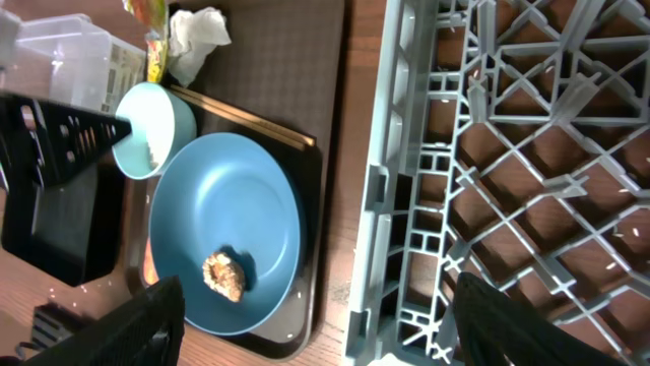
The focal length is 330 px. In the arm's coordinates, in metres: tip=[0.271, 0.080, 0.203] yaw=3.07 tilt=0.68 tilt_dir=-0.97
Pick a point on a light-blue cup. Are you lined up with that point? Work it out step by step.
Light-blue cup: pixel (158, 115)
Spot straight below the gripper: (433, 241)
Error right in the picture ≈ -0.349 m
Error up in the picture ≈ 0.150 m
Picture right, in the arm's axes = (cos(yaw), sin(yaw)) = (cos(3.07), sin(3.07)) = (-0.997, 0.072)
Picture up, in the arm's axes = (-sin(yaw), cos(yaw)) = (-0.072, -0.997)
Move = error right × picture right + error up × picture up = -0.349 × (-0.997, 0.072) + 0.150 × (-0.072, -0.997) = (0.337, -0.175) m
Goal = tip + move = (0.271, 0.080) + (0.337, -0.175) = (0.608, -0.095) m
Length of the move = √(0.337² + (-0.175)²) = 0.380 m
Lined up (within 0.02 m)? 0.380 ≥ 0.02, so no
